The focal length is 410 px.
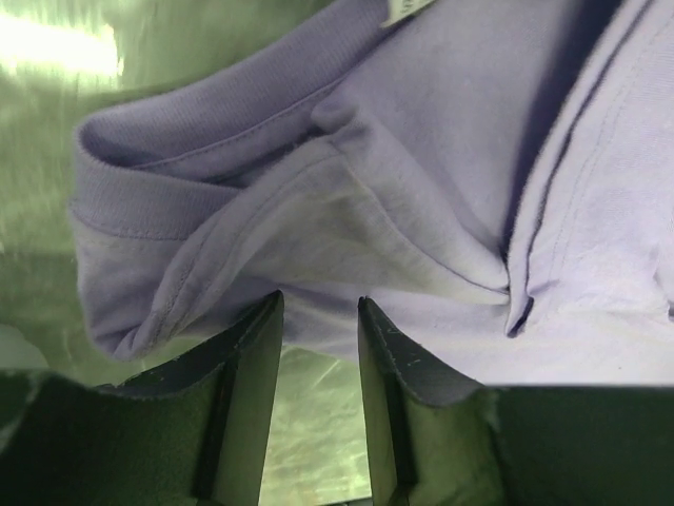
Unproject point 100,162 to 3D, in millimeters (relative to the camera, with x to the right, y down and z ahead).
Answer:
(-56, -22, 97)

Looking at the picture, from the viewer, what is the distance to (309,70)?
0.10 metres

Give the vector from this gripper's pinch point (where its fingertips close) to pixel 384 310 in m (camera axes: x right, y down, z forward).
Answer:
(0.026, 0.005, 0.020)

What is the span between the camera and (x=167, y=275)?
0.12 metres

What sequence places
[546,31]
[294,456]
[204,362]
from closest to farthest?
[204,362] < [546,31] < [294,456]

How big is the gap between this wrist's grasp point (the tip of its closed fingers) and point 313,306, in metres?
0.006

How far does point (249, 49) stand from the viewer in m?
0.09

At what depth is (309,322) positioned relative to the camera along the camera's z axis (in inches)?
6.32

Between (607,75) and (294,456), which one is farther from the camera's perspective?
(294,456)

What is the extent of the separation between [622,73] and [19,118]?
0.526 feet

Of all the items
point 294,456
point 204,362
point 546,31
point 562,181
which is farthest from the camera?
point 294,456

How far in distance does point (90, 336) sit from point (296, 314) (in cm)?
6.9

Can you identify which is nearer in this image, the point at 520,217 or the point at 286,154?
the point at 286,154

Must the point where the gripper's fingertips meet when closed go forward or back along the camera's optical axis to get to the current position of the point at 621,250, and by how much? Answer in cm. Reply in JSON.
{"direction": "forward", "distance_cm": 2.1}

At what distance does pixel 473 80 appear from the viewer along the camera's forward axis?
0.369ft

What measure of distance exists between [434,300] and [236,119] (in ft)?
0.35

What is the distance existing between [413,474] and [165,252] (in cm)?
8.9

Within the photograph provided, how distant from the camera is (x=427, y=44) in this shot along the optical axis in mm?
103

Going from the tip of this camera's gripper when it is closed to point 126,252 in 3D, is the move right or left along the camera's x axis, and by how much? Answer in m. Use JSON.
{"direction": "left", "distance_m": 0.052}

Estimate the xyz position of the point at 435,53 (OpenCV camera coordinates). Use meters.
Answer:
(0.026, -0.052, 0.105)

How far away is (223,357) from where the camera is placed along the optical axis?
3.47 inches

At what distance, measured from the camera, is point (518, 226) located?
0.485 ft

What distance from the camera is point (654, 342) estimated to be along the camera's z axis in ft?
0.75

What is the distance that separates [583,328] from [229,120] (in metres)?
0.20

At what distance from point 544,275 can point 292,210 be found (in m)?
0.12

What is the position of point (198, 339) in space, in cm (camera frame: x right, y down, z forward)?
(-4.9, 3.0, 14.7)

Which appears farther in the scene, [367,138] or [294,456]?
[294,456]
